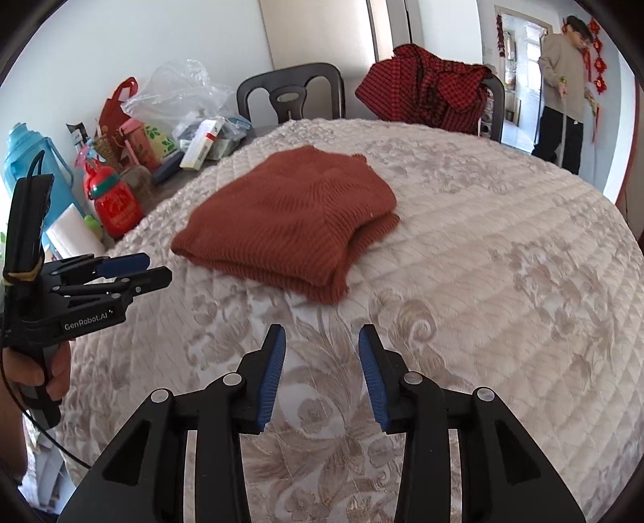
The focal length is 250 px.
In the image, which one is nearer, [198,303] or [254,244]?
[254,244]

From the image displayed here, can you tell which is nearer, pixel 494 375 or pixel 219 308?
pixel 494 375

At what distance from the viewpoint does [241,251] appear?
0.577ft

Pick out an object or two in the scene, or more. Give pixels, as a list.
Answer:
- blue jug (59, 191)

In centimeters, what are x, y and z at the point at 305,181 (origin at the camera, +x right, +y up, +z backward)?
(-1.5, 8.7, -23.3)

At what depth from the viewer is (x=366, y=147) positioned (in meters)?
0.378

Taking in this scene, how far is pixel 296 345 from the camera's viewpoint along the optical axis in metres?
0.157

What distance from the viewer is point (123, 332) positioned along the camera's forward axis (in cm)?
17.9

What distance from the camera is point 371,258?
0.662 feet

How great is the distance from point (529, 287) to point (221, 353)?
0.813 ft

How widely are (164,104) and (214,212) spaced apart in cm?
37.2

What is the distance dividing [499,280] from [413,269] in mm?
76

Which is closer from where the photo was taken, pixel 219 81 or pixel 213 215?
pixel 213 215

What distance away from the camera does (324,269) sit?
152 millimetres

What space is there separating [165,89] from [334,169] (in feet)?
1.380

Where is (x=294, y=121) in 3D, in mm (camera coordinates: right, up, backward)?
(-67, 393, -570)

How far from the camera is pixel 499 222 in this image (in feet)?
0.687

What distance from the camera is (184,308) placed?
192 mm
